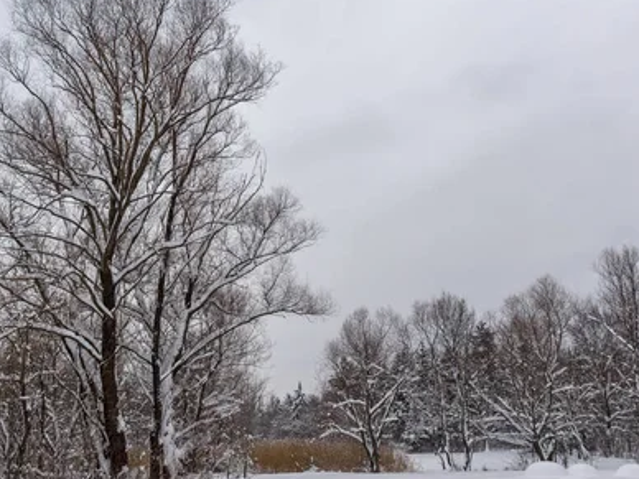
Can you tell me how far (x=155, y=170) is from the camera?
15.7 m

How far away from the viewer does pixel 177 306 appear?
1719 centimetres

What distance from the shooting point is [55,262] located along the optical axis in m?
14.9

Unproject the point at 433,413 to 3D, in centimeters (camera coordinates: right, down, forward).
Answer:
(874, 1347, 5198)

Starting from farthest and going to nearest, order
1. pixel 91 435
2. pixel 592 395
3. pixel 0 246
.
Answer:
1. pixel 592 395
2. pixel 91 435
3. pixel 0 246

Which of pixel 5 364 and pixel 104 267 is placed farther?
pixel 5 364

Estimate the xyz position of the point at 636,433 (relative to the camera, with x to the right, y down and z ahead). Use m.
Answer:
(18.79, 11.60, 41.35)

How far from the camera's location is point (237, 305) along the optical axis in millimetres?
19125

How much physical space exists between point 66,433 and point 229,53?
11.6 meters

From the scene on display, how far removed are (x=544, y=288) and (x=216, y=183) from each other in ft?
109

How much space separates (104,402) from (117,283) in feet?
8.43

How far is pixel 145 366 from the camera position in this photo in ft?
55.7

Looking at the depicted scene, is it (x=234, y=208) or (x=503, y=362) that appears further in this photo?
(x=503, y=362)

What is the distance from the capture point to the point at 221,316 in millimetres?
19618

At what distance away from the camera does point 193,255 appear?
51.4ft

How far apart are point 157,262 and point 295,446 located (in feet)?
78.4

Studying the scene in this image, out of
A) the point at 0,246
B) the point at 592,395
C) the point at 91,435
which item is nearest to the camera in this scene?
the point at 0,246

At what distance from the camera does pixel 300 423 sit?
71266mm

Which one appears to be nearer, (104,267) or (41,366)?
(104,267)

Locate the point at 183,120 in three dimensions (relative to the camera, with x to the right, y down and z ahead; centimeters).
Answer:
(-315, -274, 1511)

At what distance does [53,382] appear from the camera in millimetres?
18398

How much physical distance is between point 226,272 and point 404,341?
33.6 metres

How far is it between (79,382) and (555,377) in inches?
1247
